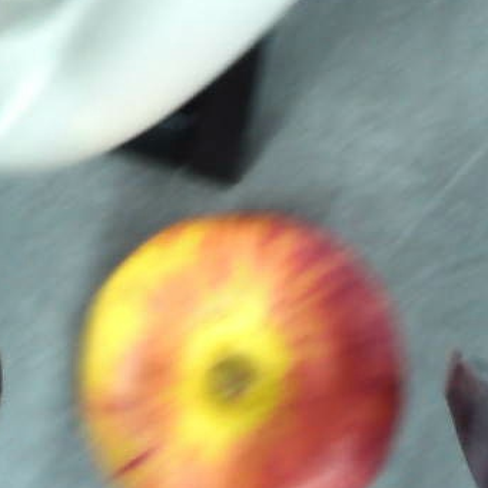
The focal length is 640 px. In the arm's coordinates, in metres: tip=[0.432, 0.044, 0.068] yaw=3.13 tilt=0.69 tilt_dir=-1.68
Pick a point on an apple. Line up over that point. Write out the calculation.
Apple: pixel (242, 364)
Spot straight below the gripper: (227, 365)
Offset right in the picture: about 0.003 m
Offset up in the picture: about 0.000 m
Picture right, in the arm's axes = (cos(yaw), sin(yaw)) = (cos(3.13), sin(3.13)) = (-1.000, 0.012)
Picture up, in the arm's axes = (-sin(yaw), cos(yaw)) = (-0.012, -1.000)
Move = offset right * picture right + offset up * picture up = 0.003 * (-1.000, 0.012) + 0.000 * (-0.012, -1.000) = (-0.003, 0.000) m
New position = tip + move = (0.432, 0.044) + (-0.003, 0.000) = (0.429, 0.044) m
Length of the move = sqrt((-0.003)^2 + 0.000^2) = 0.003 m
Lined up before the move (within 0.02 m)? 0.003 < 0.02, so yes
